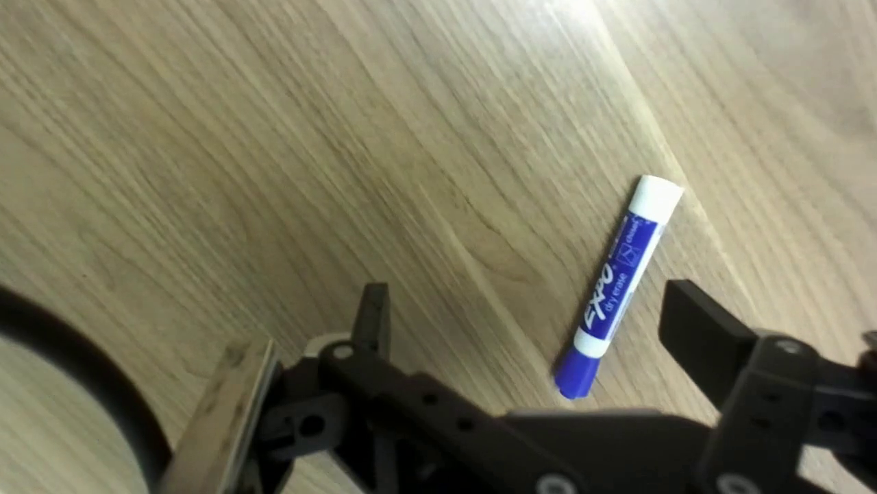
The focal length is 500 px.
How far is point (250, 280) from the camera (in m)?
0.269
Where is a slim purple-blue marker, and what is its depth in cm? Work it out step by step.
Location: (613, 274)
Edge pixels: (561, 394), (663, 178)
Size in the image = sqrt((663 - 561)^2 + (394 - 178)^2) = 239 px
True size ≈ 12.5 cm
Depth = focal length * true size / size in the image = 500 * 12.5 / 239 = 26.2 cm
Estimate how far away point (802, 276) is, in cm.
25.3
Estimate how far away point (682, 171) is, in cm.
23.8
